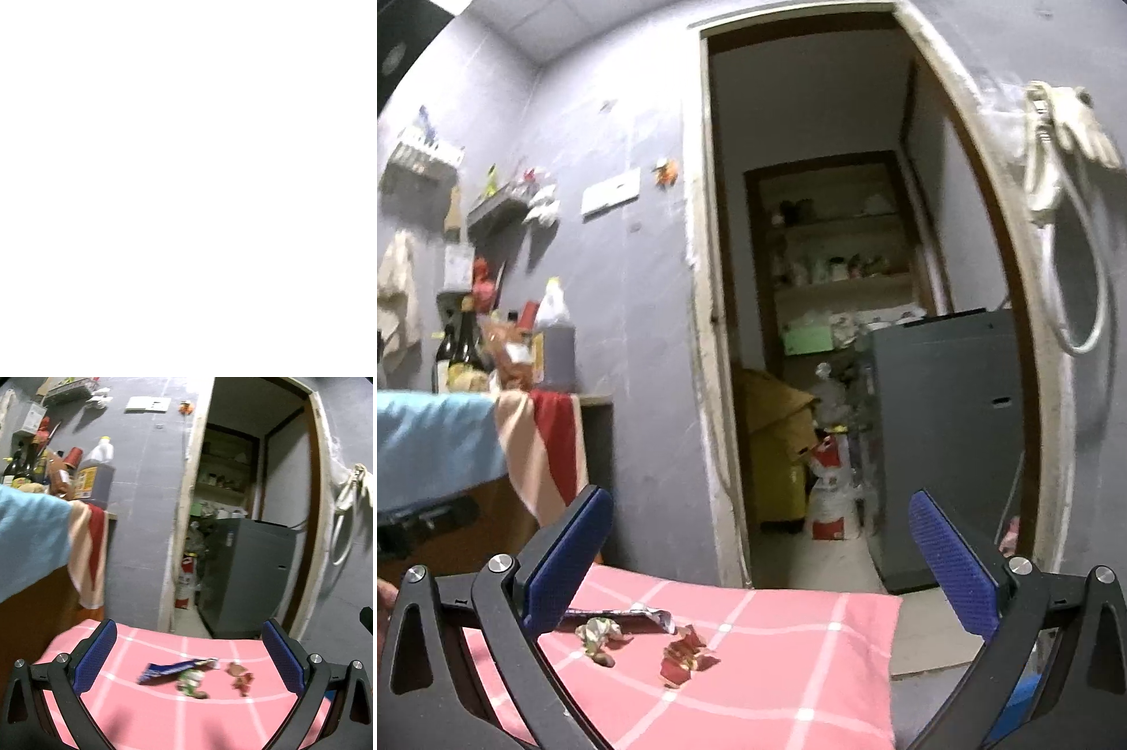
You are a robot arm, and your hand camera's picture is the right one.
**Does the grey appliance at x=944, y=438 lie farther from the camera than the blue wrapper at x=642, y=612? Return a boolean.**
true

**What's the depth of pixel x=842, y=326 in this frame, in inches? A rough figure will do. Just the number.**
72

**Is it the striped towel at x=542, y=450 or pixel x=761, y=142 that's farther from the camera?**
pixel x=761, y=142

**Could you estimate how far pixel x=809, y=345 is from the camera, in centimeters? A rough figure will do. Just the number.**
177

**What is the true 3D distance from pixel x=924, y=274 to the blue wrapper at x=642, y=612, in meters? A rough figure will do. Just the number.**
1.91

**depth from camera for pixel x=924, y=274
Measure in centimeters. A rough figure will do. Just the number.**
168

